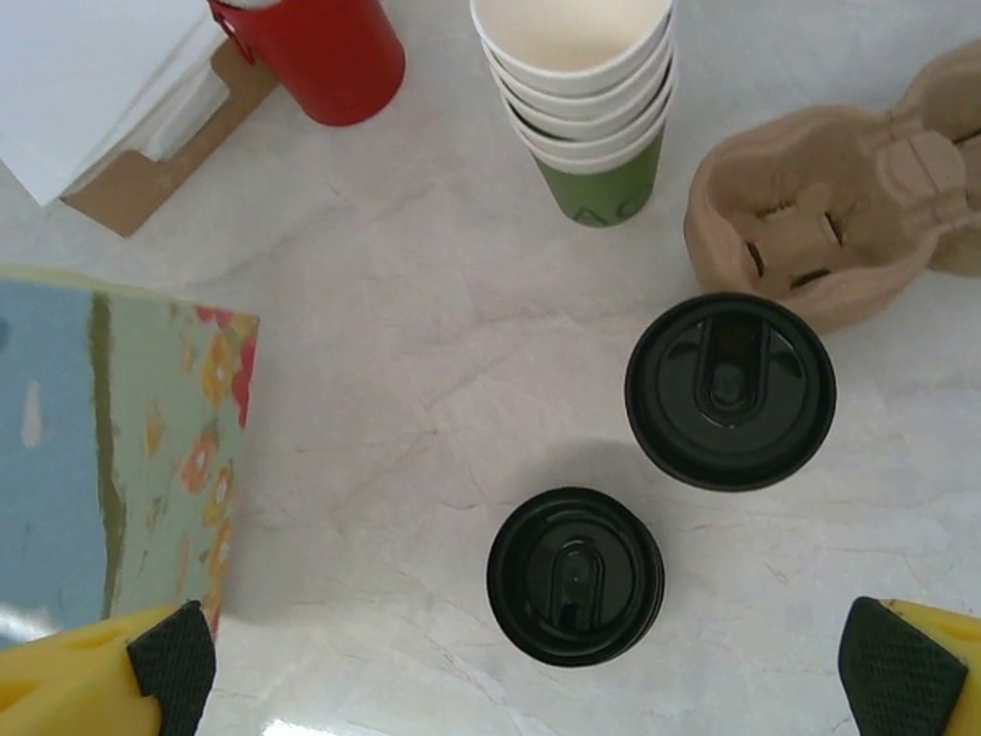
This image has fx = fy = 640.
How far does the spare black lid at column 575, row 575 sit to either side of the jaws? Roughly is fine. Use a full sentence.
Taken left-right from the claw, the spare black lid at column 575, row 575 is located 3 cm to the right.
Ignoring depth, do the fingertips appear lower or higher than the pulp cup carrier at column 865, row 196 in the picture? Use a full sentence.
In the picture, the fingertips appear lower than the pulp cup carrier at column 865, row 196.
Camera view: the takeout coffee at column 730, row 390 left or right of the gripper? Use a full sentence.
To line up with the takeout coffee at column 730, row 390, the gripper must shift right.
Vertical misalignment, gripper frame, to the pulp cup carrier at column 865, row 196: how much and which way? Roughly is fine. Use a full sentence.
On the wrist cam picture, the pulp cup carrier at column 865, row 196 is away from where the fingers aim, vertically, by 2 cm up.
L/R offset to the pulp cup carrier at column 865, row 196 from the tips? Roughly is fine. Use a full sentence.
The side offset from the fingertips to the pulp cup carrier at column 865, row 196 works out to 17 cm to the right.
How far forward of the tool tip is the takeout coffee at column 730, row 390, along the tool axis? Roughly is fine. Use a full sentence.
Projected onto the approach axis, the distance from the fingertips to the takeout coffee at column 730, row 390 comes to 18 cm.
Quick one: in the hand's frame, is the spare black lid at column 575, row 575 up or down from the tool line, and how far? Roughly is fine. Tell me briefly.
Shift 17 cm down.
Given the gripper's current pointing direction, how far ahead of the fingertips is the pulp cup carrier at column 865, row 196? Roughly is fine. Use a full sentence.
In the pointing direction, the distance still to close between the jaws and the pulp cup carrier at column 865, row 196 is 27 cm.
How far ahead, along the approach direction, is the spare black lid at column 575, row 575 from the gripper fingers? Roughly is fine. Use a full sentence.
Measured along the approach axis, the fingertips are short of the spare black lid at column 575, row 575 by 20 cm.
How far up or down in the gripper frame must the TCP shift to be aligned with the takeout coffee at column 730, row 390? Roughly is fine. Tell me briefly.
Move 5 cm down.
